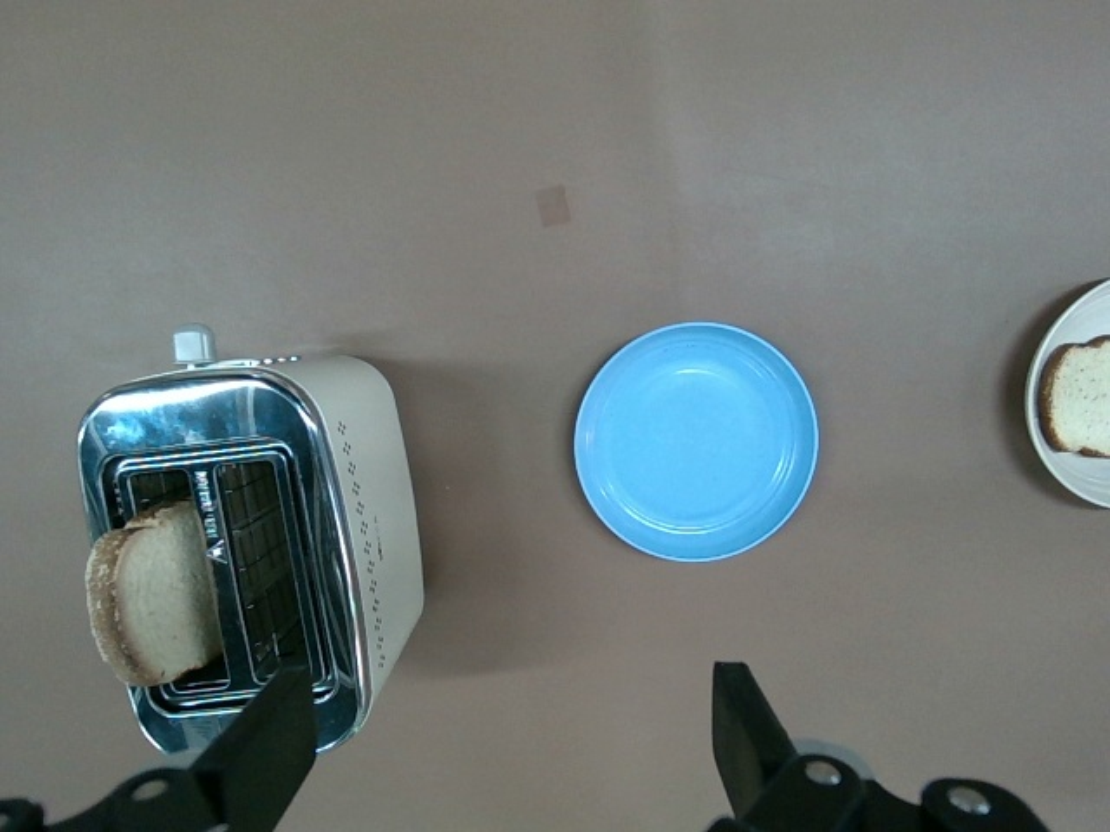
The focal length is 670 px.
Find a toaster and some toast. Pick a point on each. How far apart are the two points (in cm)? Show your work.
Toaster: at (354, 536), depth: about 41.3 cm
Toast: at (153, 588), depth: about 38.0 cm
Gap in the image plane: about 10.8 cm
Depth gap = 41.3 - 38.0 = 3.3 cm
Straight-line distance = sqrt(gap in the image plane^2 + depth gap^2) = sqrt(10.8^2 + 3.3^2) = 11.3 cm
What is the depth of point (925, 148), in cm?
53.6
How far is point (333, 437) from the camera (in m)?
0.406
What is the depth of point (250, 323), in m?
0.560
